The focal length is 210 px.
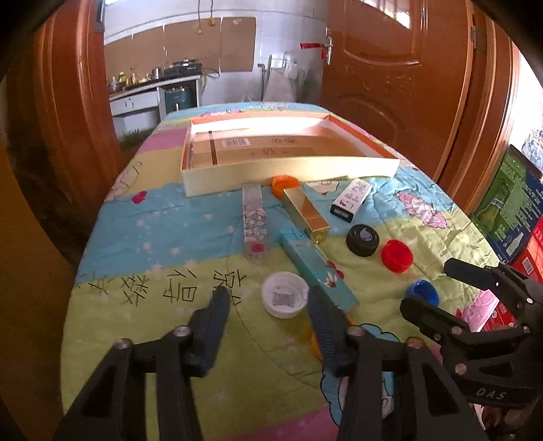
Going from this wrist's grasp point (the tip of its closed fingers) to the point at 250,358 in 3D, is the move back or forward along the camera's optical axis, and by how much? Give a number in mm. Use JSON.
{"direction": "back", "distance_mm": 22}

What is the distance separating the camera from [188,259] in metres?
0.154

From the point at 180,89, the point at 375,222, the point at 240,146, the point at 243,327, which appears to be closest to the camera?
the point at 243,327

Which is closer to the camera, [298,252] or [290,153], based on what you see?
[298,252]

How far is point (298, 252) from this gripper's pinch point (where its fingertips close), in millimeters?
40

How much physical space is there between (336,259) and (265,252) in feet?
0.190

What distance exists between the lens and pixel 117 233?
16.6cm

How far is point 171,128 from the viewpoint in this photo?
0.400 meters

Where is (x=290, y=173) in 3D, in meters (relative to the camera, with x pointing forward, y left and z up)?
(0.227, -0.023, 0.071)

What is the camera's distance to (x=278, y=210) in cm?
20.1

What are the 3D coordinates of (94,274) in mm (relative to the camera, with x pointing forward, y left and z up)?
(131, 152, -33)

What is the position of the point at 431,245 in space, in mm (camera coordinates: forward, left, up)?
(179, -178, -9)

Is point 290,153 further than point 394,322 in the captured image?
Yes

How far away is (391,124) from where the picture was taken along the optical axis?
0.606m

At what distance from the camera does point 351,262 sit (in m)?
0.162

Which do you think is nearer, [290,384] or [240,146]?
[290,384]

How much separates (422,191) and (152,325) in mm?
379

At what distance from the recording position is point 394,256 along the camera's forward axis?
0.526 feet

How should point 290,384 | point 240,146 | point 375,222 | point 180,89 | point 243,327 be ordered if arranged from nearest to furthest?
1. point 290,384
2. point 243,327
3. point 375,222
4. point 240,146
5. point 180,89

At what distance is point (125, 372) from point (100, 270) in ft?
0.429

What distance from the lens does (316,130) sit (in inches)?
15.13

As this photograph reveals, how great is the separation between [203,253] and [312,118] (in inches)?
15.24

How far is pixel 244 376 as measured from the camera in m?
0.101

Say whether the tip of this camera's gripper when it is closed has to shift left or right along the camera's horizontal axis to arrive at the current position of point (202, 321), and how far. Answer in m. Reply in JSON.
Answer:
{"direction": "left", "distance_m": 0.029}

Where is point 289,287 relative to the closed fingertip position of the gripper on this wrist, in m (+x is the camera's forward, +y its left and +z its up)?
(0.009, -0.014, 0.000)

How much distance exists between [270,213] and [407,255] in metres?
0.135
